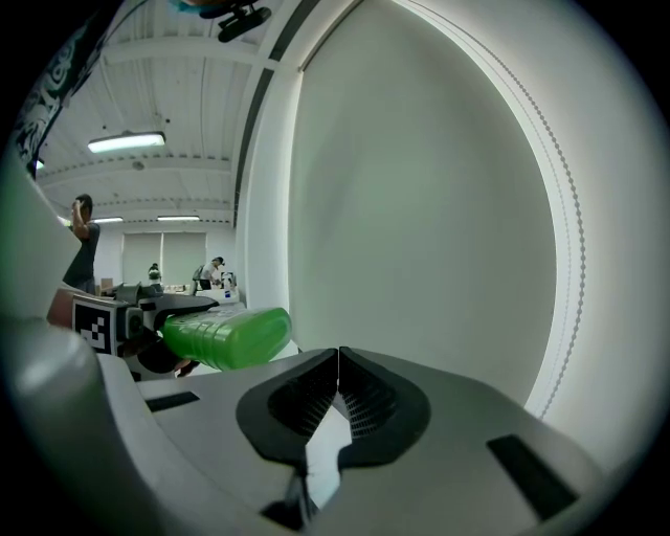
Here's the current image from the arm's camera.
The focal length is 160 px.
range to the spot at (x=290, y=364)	0.077 m.
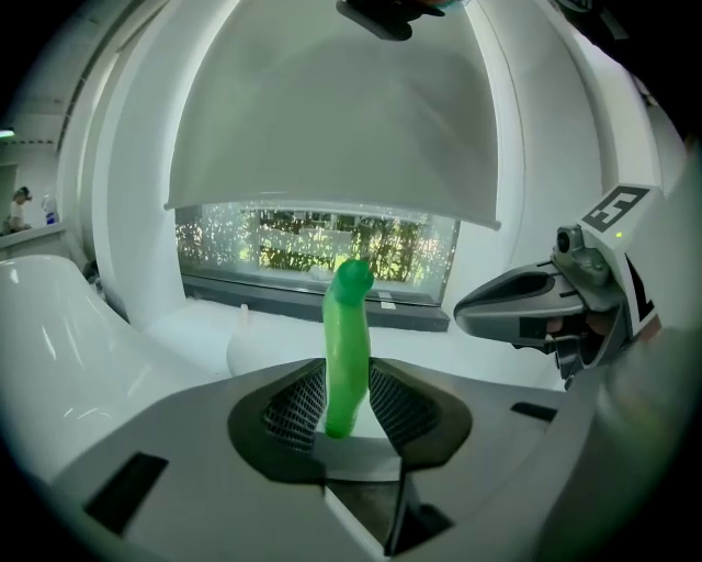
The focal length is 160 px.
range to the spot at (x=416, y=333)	0.437 m.
